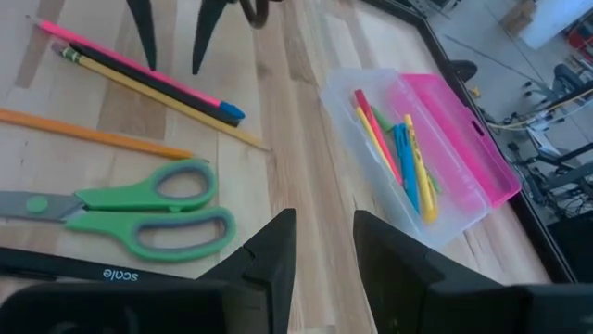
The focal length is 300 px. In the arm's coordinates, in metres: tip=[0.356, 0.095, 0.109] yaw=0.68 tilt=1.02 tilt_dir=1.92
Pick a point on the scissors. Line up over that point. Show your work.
Scissors: pixel (104, 211)
Where the gripper would land: (225, 287)
Gap right in the picture ≈ -0.085 m
Gap up in the picture ≈ 0.035 m
Picture right, in the arm's axes = (cos(yaw), sin(yaw)) = (cos(0.68), sin(0.68)) = (0.778, 0.629)
Picture up, in the arm's axes = (-sin(yaw), cos(yaw)) = (-0.629, 0.778)
Move = gap right × picture right + gap up × picture up = -0.085 × (0.778, 0.629) + 0.035 × (-0.629, 0.778) = (-0.088, -0.026) m
New position = tip + move = (0.356, 0.095) + (-0.088, -0.026) = (0.268, 0.069) m
Length of the move = √((-0.088)² + (-0.026)²) = 0.092 m
Already lined up (within 0.02 m)? 0.092 ≥ 0.02, so no
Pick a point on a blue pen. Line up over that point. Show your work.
Blue pen: pixel (400, 130)
Where the gripper would land: (225, 287)
Gap right in the picture ≈ 0.184 m
Gap up in the picture ≈ 0.194 m
Picture right, in the arm's axes = (cos(yaw), sin(yaw)) = (cos(0.68), sin(0.68)) = (0.778, 0.629)
Picture up, in the arm's axes = (-sin(yaw), cos(yaw)) = (-0.629, 0.778)
Move = gap right × picture right + gap up × picture up = 0.184 × (0.778, 0.629) + 0.194 × (-0.629, 0.778) = (0.021, 0.267) m
New position = tip + move = (0.356, 0.095) + (0.021, 0.267) = (0.377, 0.362) m
Length of the move = √(0.021² + 0.267²) = 0.268 m
Already lined up (within 0.02 m)? 0.268 ≥ 0.02, so no
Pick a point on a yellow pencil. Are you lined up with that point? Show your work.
Yellow pencil: pixel (65, 51)
Where the gripper would land: (225, 287)
Gap right in the picture ≈ -0.151 m
Gap up in the picture ≈ 0.160 m
Picture right, in the arm's axes = (cos(yaw), sin(yaw)) = (cos(0.68), sin(0.68)) = (0.778, 0.629)
Picture up, in the arm's axes = (-sin(yaw), cos(yaw)) = (-0.629, 0.778)
Move = gap right × picture right + gap up × picture up = -0.151 × (0.778, 0.629) + 0.160 × (-0.629, 0.778) = (-0.218, 0.030) m
New position = tip + move = (0.356, 0.095) + (-0.218, 0.030) = (0.138, 0.125) m
Length of the move = √((-0.218)² + 0.030²) = 0.220 m
Lined up (within 0.02 m)? 0.220 ≥ 0.02, so no
